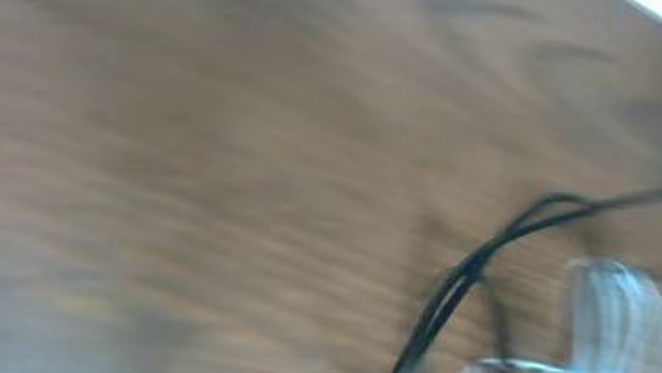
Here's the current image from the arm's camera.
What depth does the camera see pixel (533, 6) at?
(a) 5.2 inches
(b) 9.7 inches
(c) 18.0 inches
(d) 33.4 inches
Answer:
(c)
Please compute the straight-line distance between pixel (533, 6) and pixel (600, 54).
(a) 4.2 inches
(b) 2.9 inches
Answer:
(b)
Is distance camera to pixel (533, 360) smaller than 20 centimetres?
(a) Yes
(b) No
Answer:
(b)
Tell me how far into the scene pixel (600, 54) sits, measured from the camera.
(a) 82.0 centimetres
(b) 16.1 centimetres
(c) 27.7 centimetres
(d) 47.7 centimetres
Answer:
(d)
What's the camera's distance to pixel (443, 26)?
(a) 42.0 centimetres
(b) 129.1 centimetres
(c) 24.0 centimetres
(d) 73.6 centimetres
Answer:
(a)
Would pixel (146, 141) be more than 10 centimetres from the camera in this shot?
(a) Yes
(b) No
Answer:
(a)
